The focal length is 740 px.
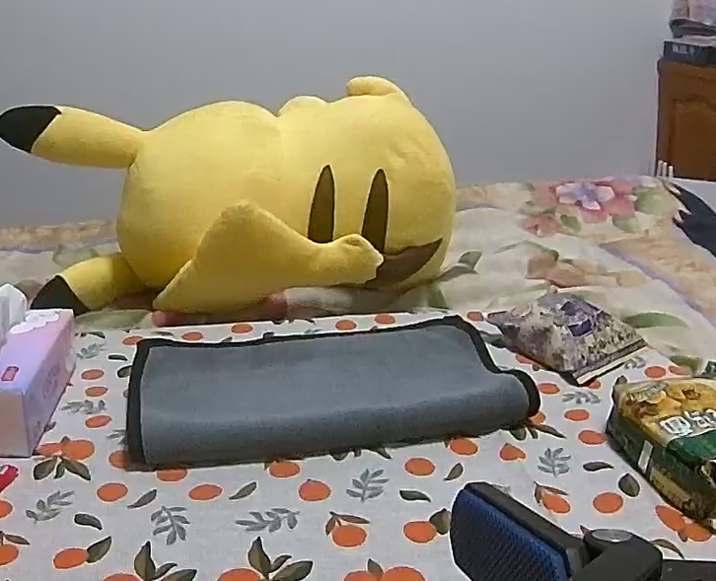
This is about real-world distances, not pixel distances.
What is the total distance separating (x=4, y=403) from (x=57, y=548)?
126 millimetres

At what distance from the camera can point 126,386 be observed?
592 mm

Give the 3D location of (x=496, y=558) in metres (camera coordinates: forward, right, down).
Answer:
(0.119, 0.025, 0.045)

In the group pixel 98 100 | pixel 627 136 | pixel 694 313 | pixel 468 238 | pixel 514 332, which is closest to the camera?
pixel 514 332

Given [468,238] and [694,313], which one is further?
[468,238]

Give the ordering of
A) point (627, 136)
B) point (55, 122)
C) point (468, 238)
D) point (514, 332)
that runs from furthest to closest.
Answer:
point (627, 136), point (468, 238), point (55, 122), point (514, 332)

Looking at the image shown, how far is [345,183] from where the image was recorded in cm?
80.6

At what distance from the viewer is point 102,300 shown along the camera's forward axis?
812 millimetres

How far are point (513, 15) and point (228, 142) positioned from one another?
4.530 ft

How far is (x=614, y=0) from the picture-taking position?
6.340 feet

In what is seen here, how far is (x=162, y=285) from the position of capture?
81.0 cm

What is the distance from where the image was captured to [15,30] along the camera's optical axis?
1.616m

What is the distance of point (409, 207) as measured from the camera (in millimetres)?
815

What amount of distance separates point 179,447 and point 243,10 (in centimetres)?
150.7

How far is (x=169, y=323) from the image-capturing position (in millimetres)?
765

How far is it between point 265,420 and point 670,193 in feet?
3.215

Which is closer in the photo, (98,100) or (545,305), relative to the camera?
(545,305)

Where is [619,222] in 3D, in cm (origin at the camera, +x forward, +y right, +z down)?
(114.4, 43.1, -11.1)

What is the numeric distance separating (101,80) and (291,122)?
3.565 feet

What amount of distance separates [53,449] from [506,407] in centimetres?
33.7

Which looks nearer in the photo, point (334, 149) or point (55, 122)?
point (55, 122)

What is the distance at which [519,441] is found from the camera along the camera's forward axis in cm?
52.8

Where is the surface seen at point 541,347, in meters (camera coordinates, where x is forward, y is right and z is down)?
(0.653, 0.168, 0.050)
